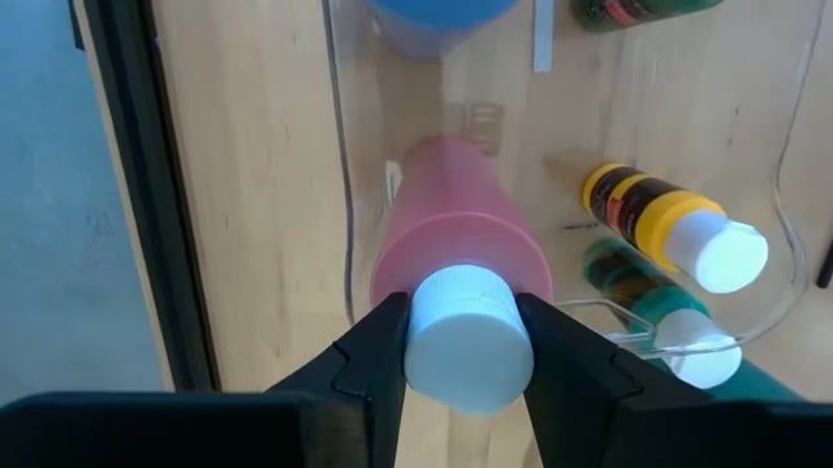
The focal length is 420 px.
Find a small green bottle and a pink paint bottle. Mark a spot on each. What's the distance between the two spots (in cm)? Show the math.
Small green bottle: at (612, 18), depth ~ 18.3 cm
Pink paint bottle: at (461, 258), depth ~ 10.5 cm
Gap in the image plane ~ 12.5 cm
Depth gap = 18.3 - 10.5 = 7.8 cm
Straight-line distance = sqrt(gap in the image plane**2 + depth gap**2) = sqrt(12.5**2 + 7.8**2) = 14.7 cm
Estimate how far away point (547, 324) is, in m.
0.09
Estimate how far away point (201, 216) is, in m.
0.24
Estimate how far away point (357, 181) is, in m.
0.24
